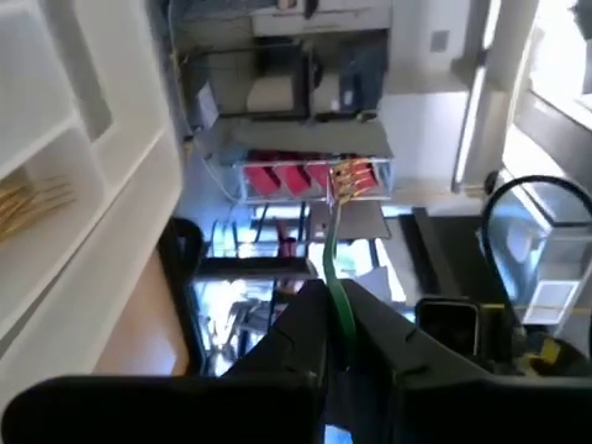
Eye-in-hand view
The spot at pixel [243, 21] or the spot at pixel [47, 172]: which one is farther away from the camera?
(1) the spot at pixel [47, 172]
(2) the spot at pixel [243, 21]

2

The spot at pixel [11, 237] or the spot at pixel [460, 65]: which one is farther away from the camera?
(1) the spot at pixel [11, 237]
(2) the spot at pixel [460, 65]

2

distance camera the spot at pixel [532, 57]
(1) 3.98 meters
(2) 2.11 meters
(3) 7.51 meters
(4) 1.12 meters

1

Find the distance between the spot at pixel [285, 51] and the camera.
(1) 0.99 meters
(2) 7.81 meters
(3) 1.97 meters
(4) 3.93 meters

4

Give the depth of the spot at pixel [440, 62] relative to the camera.
(1) 4.17 meters
(2) 0.93 meters
(3) 0.44 meters
(4) 1.97 meters

1

